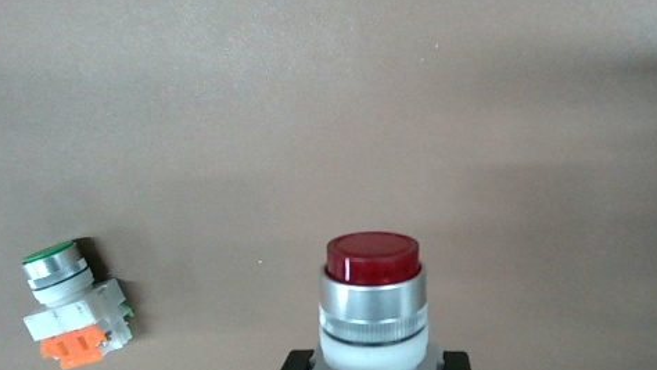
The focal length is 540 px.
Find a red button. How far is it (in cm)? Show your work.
Location: (361, 259)
Endpoints: (327, 258), (417, 258)
Span in pixels = 417 - 327 = 90 px
Real span ≈ 2.2 cm
Distance = focal length × real span / span in pixels = 540 × 2.2 / 90 = 13.2 cm
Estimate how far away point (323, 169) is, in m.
0.28
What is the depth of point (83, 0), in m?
0.26
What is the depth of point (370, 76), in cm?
26.7
